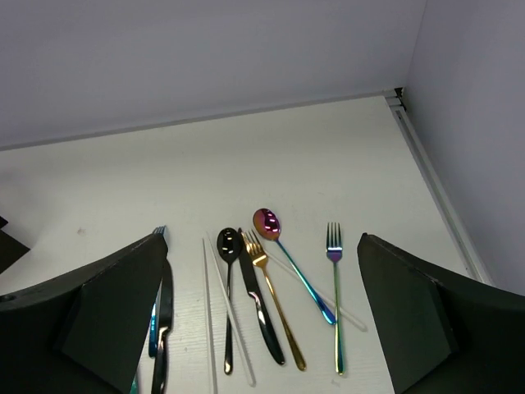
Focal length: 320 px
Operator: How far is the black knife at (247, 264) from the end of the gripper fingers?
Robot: 355 mm
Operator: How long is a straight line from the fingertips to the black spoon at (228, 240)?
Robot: 361 mm
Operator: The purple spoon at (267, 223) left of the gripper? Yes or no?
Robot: no
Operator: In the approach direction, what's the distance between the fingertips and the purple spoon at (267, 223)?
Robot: 221 mm
